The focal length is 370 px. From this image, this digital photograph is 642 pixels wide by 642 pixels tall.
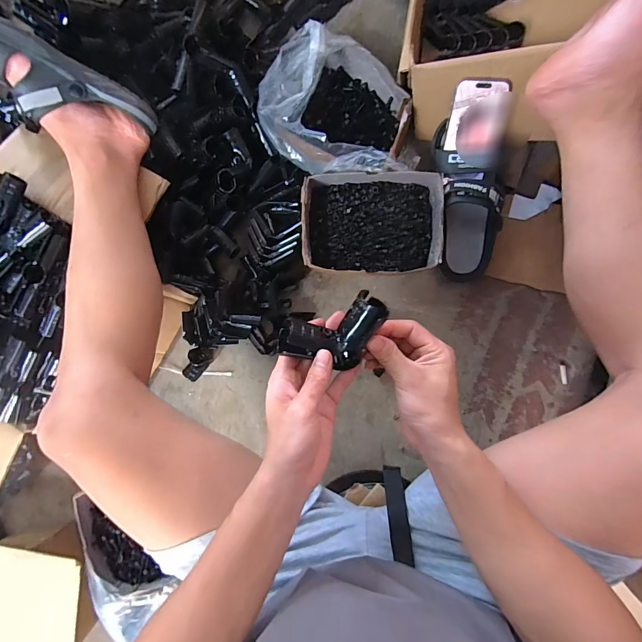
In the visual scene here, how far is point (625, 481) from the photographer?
0.374m

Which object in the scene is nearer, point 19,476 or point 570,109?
point 570,109

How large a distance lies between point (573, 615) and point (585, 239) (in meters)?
0.374

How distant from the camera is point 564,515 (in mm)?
389

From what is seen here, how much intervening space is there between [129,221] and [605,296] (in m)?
0.606

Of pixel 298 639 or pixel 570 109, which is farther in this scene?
pixel 570 109

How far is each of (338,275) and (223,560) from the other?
0.452 metres

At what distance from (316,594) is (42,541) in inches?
23.66

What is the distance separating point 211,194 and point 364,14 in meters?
0.419

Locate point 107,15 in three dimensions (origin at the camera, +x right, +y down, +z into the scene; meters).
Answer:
(-0.318, -0.454, 0.521)

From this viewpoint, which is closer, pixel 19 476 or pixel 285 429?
pixel 285 429

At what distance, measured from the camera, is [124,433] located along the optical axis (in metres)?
0.408

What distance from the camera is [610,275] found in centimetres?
41.8

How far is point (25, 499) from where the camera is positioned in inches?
27.47

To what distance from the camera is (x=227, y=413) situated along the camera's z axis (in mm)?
679

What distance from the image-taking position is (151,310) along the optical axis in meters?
0.489

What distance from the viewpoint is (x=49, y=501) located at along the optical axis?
27.78 inches

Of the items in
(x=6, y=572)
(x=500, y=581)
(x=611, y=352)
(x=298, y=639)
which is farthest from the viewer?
(x=6, y=572)

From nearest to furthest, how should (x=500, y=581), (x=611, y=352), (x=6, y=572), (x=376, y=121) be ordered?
1. (x=500, y=581)
2. (x=611, y=352)
3. (x=376, y=121)
4. (x=6, y=572)

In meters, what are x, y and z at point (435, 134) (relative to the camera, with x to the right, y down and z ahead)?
(0.177, -0.292, 0.570)

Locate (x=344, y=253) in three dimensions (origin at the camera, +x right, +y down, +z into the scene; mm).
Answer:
(37, -112, 600)

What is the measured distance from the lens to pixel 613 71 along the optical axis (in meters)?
0.403

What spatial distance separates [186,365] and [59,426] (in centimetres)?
28.9
